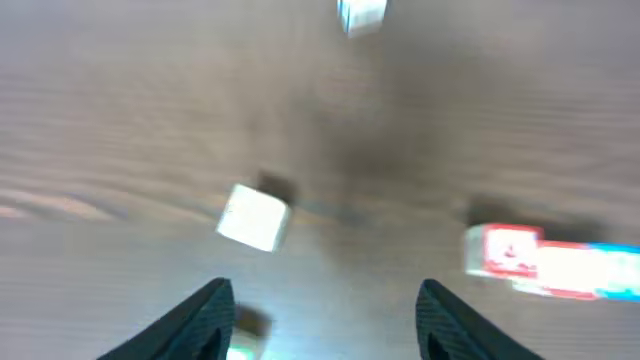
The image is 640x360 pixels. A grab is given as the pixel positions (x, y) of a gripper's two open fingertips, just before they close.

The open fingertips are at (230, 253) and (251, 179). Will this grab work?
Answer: Yes

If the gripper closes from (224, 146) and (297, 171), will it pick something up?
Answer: No

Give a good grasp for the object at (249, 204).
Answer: [[222, 209], [300, 233]]

